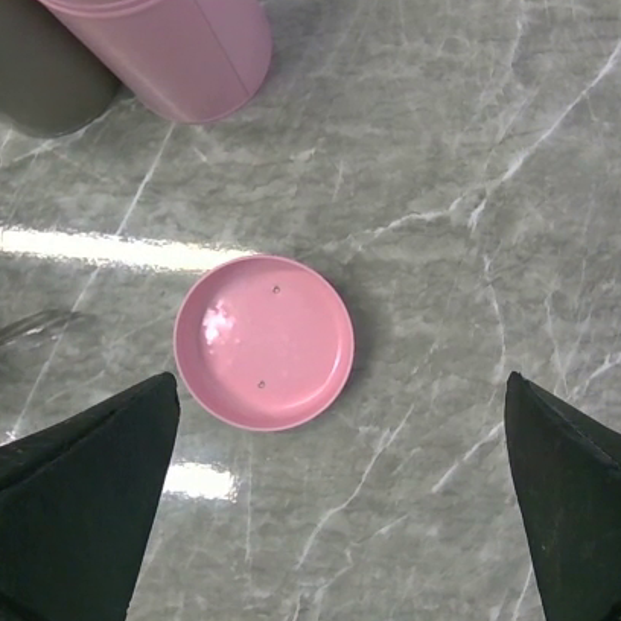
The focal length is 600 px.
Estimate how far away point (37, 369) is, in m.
0.41
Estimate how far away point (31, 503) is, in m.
0.08
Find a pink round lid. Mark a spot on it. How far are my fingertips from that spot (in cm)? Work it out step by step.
Where the fingertips would meet: pixel (336, 389), depth ≈ 14.9 cm
Pink round lid: pixel (264, 332), depth ≈ 39.2 cm
Ahead = object depth − fingertip depth = 39.2 − 14.9 = 24.3 cm
Right of the fingertips ≈ -5.6 cm
Down from the fingertips ≈ -0.7 cm
Total distance = √(ahead² + right² + down²) = √(24.3² + (-5.6)² + (-0.7)²) = 24.9 cm
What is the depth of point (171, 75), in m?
0.35
